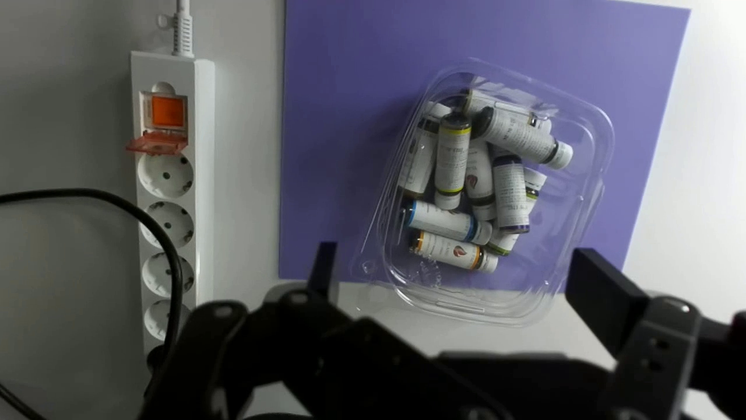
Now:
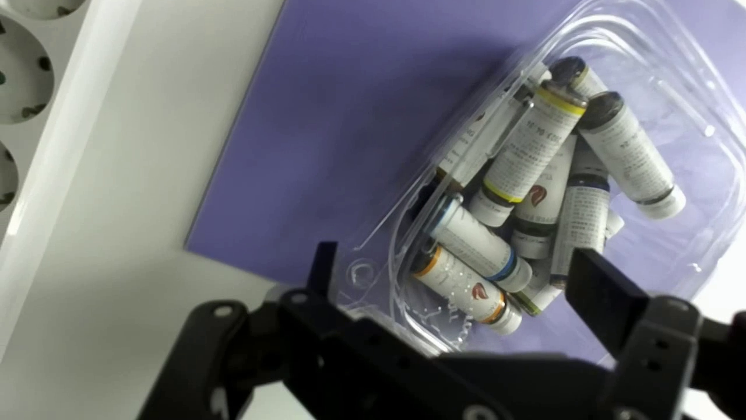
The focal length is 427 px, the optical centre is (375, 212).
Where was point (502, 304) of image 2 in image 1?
[479, 254]
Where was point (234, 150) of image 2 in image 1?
[285, 216]
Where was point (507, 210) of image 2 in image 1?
[456, 197]
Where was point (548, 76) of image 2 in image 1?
[447, 109]
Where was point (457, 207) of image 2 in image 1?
[421, 207]
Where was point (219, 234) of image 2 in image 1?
[294, 264]
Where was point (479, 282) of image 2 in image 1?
[457, 245]
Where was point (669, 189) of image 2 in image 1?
[554, 148]
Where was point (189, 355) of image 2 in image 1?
on the gripper
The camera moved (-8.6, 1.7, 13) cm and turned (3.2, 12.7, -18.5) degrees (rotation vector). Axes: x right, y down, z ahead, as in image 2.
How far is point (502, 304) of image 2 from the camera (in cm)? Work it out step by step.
Match in image 1: (479, 254)
Lens distortion: small
With the camera's turn undone = (479, 254) rotated by (-3.2, -12.7, 18.5) degrees = (362, 292)
Parallax in x = 362 - 502 = -140 px
Pixels from centre = 362 - 375 = -13 px
Depth = (focal length · move right - pixels from centre · move ahead) / parallax = (427 · (-8.6) - (-13) · 13) / (-140) = (-3672.2 - (-169)) / (-140) = -3503.2 / (-140) = 25.0 cm
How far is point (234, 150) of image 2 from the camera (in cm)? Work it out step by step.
Match in image 1: (285, 216)
Lens distortion: small
With the camera's turn undone = (285, 216) rotated by (-3.2, -12.7, 18.5) degrees = (181, 194)
Parallax in x = 181 - 234 = -53 px
Pixels from centre = 181 - 375 = -194 px
Depth = (focal length · move right - pixels from centre · move ahead) / parallax = (427 · (-8.6) - (-194) · 13) / (-53) = (-3672.2 - (-2522)) / (-53) = -1150.2 / (-53) = 21.7 cm
